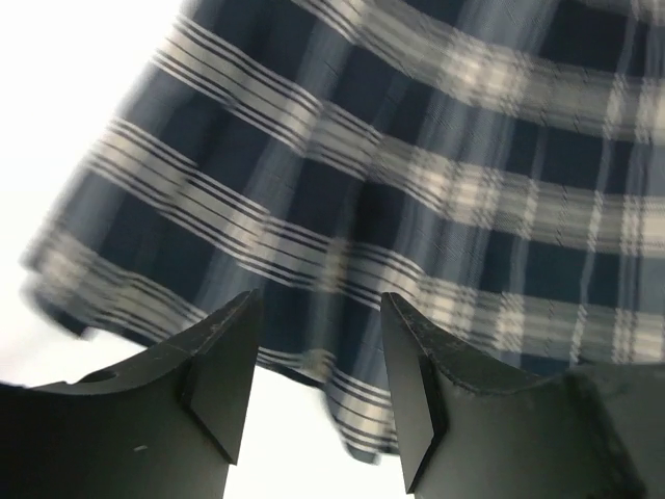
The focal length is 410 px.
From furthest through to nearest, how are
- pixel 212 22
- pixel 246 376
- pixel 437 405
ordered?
pixel 212 22 → pixel 246 376 → pixel 437 405

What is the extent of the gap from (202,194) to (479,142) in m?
0.199

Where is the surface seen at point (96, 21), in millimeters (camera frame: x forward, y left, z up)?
(263, 157, 153)

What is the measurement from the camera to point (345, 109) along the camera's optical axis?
0.279 meters

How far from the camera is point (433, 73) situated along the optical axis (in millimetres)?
278

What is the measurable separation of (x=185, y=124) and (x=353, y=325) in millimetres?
181

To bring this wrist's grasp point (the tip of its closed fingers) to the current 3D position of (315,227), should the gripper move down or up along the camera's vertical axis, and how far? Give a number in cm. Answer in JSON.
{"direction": "up", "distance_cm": 3.6}

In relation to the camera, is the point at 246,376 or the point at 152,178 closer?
the point at 246,376

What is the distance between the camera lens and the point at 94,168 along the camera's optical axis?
0.278 m

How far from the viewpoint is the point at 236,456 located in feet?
0.369

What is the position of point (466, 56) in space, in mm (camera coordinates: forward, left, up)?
(277, -89, 136)

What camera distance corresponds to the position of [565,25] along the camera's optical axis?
275 millimetres

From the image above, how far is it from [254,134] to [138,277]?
0.131 meters

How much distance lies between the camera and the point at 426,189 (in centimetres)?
29.2

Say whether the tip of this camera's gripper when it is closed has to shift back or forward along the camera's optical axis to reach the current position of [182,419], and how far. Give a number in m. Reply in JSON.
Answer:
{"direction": "back", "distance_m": 0.076}

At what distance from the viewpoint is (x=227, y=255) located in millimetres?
292

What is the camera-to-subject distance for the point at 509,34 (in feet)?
0.902

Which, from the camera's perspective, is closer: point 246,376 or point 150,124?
point 246,376

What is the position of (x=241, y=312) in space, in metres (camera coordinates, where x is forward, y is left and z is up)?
(0.117, 0.027, -0.016)

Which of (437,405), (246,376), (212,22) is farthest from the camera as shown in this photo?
(212,22)

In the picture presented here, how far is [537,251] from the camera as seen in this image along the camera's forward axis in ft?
0.986

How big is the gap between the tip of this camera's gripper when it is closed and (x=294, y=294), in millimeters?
147

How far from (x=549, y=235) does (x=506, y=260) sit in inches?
1.45

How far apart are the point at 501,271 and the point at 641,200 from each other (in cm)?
11.7

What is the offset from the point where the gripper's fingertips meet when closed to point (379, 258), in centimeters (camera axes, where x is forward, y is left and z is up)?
(14.0, -3.7, 1.4)

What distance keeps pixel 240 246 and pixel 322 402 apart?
0.136 metres
